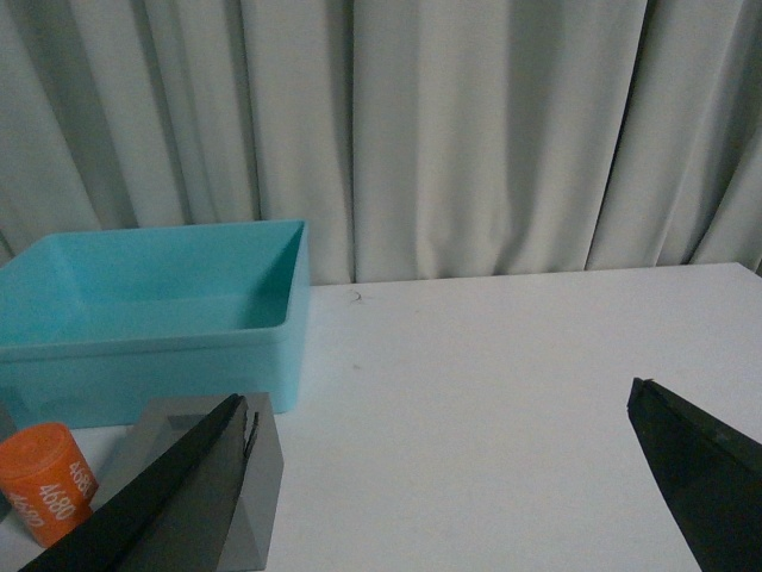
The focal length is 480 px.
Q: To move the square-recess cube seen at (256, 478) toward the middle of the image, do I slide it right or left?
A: right
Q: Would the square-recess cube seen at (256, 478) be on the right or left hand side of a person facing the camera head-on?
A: right
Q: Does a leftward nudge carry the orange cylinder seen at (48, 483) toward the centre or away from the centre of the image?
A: away from the centre
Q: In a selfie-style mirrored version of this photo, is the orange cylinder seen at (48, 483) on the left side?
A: no
